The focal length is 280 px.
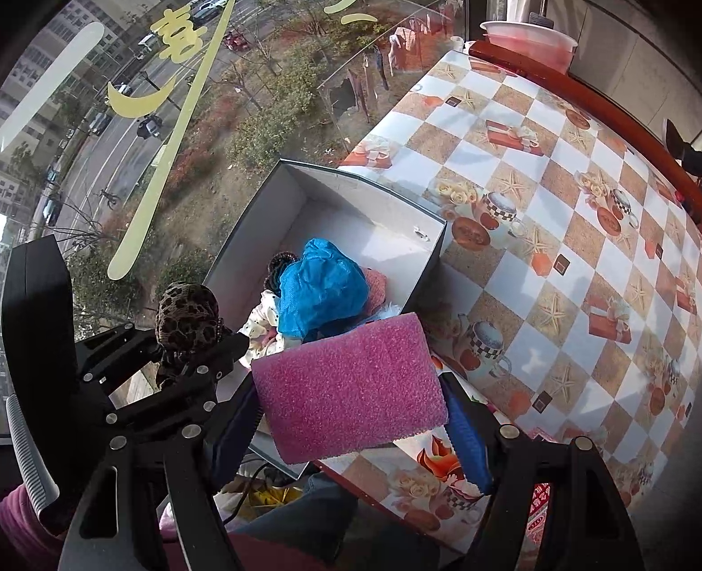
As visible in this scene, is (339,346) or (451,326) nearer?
(339,346)

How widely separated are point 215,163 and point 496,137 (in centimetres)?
166.2

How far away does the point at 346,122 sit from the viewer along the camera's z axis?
1278mm

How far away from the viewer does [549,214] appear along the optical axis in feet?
0.971

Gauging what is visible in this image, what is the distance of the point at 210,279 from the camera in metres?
0.278

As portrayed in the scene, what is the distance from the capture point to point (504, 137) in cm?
33.2

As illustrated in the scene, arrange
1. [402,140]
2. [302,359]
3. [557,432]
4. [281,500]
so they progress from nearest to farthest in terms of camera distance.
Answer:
[302,359]
[557,432]
[402,140]
[281,500]

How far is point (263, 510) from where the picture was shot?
0.662 m

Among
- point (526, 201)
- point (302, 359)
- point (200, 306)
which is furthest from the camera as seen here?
point (526, 201)

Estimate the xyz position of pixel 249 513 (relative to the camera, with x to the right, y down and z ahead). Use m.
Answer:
(-0.339, 0.746, 0.634)

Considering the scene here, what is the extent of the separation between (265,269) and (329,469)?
28.2 cm

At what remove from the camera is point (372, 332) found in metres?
0.106

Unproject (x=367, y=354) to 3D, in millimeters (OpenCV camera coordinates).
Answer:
(6, 26, 103)

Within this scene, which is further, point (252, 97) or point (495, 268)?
point (252, 97)

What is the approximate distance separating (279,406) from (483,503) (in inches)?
12.86

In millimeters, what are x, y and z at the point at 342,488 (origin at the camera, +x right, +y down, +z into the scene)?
(-18, 401, 441)

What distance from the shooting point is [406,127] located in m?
0.370

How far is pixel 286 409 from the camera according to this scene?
97 mm

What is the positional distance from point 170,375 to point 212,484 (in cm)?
11.4

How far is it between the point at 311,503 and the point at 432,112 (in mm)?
680

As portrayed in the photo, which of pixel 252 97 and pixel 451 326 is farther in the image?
pixel 252 97

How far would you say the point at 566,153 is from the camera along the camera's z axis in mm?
301

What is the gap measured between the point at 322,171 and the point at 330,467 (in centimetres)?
35.1
